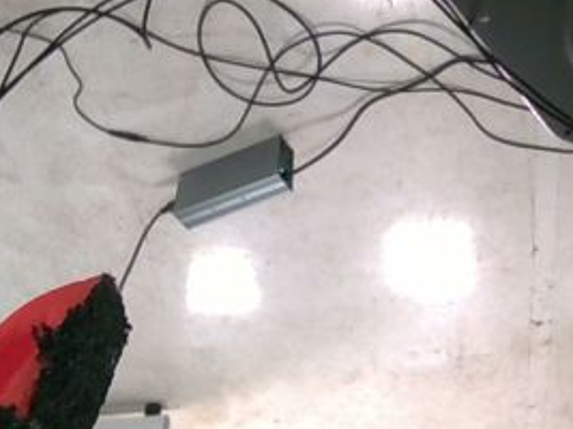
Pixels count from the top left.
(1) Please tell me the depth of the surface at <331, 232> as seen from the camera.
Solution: roughly 163.7 centimetres
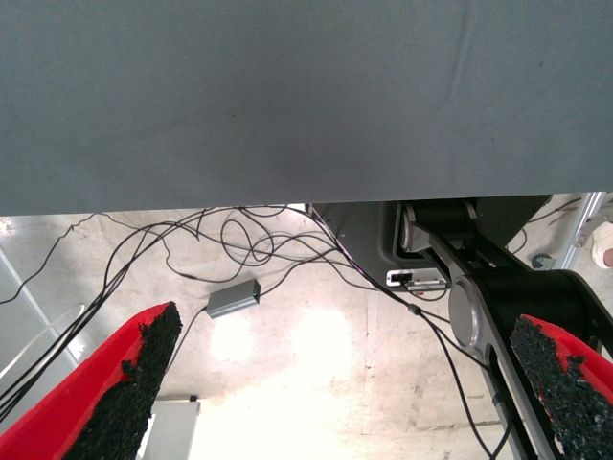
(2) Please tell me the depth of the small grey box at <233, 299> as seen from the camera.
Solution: roughly 142.3 centimetres
